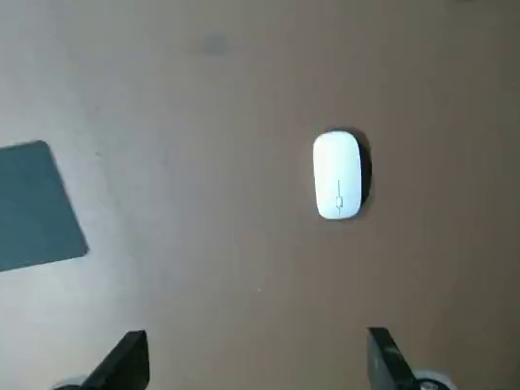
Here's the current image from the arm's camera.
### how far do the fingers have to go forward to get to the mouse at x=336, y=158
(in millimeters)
approximately 318mm

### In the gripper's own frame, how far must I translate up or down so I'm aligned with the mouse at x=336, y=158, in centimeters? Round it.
up: 7cm

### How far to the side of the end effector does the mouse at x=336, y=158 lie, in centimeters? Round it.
right: 8cm

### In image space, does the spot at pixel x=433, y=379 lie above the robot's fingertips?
no

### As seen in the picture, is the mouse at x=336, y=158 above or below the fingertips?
above

